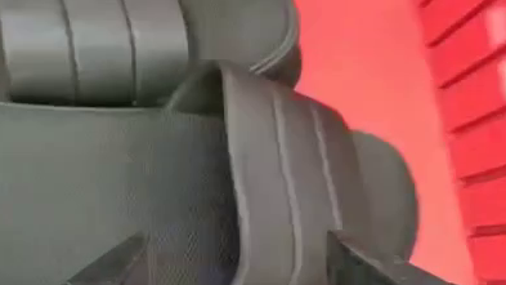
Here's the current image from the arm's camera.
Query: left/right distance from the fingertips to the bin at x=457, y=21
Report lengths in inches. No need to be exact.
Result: Right: 6in
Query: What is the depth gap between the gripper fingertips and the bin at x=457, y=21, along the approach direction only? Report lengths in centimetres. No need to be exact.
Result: 17cm
